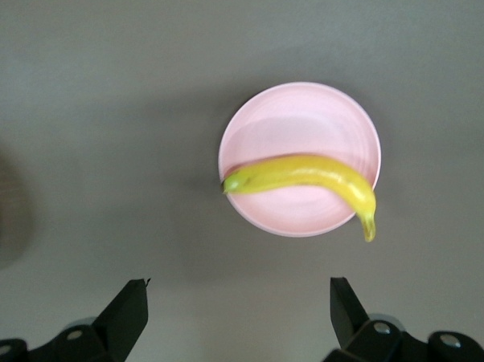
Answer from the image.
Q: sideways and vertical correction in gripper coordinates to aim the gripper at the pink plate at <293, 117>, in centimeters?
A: right by 5.6cm, then up by 9.9cm
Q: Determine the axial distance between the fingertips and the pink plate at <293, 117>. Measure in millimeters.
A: approx. 234mm
